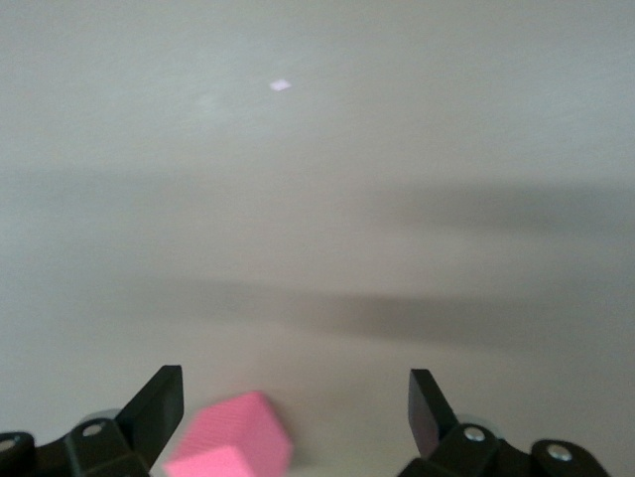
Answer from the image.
[request] Is the spot at pixel (499, 77) out past 50 centimeters from the camera? Write 1 for yes and 0 for no.
[reply] 0
[request] Locate the red block and estimate the distance from the camera (cm). It may not be in the frame, in which case answer None.
[reply] (233, 445), 26 centimeters
[request] Work out how far the spot at pixel (167, 24) is from the camera's viewpoint. Give it in cm. Round it.
[reply] 25 centimeters
